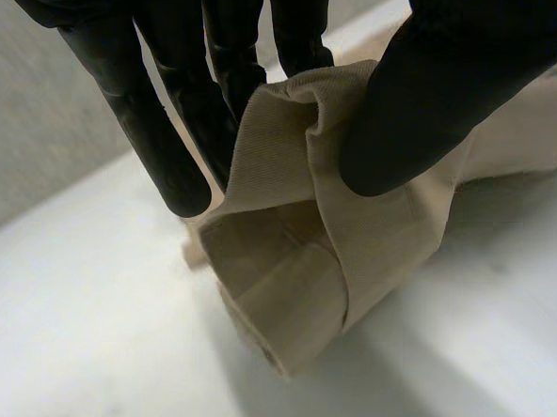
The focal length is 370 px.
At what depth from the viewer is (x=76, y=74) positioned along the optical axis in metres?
0.652

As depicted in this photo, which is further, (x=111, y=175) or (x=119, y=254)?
(x=111, y=175)

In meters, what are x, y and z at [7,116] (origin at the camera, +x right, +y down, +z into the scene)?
(-0.462, -0.157, 0.632)

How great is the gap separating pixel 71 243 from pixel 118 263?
0.470ft

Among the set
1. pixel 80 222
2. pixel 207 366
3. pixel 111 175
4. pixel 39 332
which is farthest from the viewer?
pixel 111 175

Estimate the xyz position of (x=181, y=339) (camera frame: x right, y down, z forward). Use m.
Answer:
(-0.078, 0.105, 0.294)

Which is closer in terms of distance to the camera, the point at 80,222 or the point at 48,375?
the point at 48,375

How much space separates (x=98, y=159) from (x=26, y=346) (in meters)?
0.431

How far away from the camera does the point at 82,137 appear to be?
0.691 metres

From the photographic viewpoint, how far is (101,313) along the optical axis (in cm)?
35.2

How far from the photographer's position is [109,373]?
0.293 meters

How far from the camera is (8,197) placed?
675 millimetres

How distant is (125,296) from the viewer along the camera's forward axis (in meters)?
0.358

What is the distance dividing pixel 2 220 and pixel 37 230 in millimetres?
142

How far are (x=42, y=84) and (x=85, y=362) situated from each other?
53.1 cm

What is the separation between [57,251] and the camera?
506 millimetres

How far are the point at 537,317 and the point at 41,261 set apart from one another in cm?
55.6

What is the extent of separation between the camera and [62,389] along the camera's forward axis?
29.6 centimetres

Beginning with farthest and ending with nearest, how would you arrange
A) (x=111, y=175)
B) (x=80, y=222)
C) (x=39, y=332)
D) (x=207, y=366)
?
(x=111, y=175)
(x=80, y=222)
(x=39, y=332)
(x=207, y=366)

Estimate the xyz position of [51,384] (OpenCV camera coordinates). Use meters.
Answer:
(-0.188, 0.146, 0.304)

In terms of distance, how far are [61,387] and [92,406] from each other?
47mm

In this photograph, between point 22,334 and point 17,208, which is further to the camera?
point 17,208

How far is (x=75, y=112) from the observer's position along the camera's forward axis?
26.42 inches
